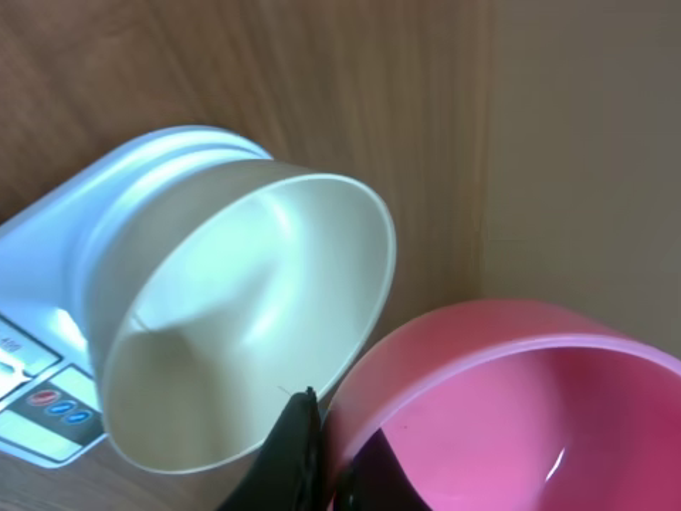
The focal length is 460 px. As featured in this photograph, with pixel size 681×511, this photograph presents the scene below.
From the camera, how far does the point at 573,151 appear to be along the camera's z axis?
17.03 inches

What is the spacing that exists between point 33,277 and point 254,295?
121 millimetres

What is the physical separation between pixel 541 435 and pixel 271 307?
0.21m

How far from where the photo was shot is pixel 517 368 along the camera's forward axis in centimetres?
10.3

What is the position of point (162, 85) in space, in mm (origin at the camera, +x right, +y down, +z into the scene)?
(-90, -86, 231)

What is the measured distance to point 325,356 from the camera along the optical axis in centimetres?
29.4

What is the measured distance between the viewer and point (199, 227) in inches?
6.19

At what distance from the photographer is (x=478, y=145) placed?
19.25 inches

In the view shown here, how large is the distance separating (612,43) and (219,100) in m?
0.30

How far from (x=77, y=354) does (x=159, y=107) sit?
0.14m

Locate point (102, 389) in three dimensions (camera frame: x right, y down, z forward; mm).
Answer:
(-86, 49, 164)

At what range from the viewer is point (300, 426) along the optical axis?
0.08 metres

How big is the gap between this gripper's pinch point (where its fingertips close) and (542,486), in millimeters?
60

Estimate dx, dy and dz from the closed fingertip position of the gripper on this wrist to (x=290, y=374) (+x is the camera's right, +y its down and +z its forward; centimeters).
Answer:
(-3.0, 4.2, 19.9)

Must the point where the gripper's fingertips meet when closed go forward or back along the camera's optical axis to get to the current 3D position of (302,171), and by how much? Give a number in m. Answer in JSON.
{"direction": "forward", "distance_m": 0.095}

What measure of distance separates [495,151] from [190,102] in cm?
35.8

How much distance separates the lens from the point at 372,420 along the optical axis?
7.2cm

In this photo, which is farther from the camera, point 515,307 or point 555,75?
point 555,75

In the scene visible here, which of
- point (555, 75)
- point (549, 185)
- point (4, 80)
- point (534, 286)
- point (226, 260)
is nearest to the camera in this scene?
point (4, 80)

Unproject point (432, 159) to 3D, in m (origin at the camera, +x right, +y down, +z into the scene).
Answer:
(0.087, -0.091, 0.440)

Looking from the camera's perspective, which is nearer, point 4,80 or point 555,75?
point 4,80

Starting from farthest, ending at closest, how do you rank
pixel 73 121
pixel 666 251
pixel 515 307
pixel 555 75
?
pixel 666 251
pixel 555 75
pixel 73 121
pixel 515 307

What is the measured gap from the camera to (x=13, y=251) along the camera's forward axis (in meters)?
0.20

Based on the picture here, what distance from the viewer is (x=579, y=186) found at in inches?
17.90

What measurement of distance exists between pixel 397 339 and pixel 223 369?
222 mm

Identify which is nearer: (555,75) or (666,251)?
(555,75)

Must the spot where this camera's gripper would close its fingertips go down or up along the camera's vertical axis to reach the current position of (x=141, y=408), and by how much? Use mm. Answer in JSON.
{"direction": "down", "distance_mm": 41}
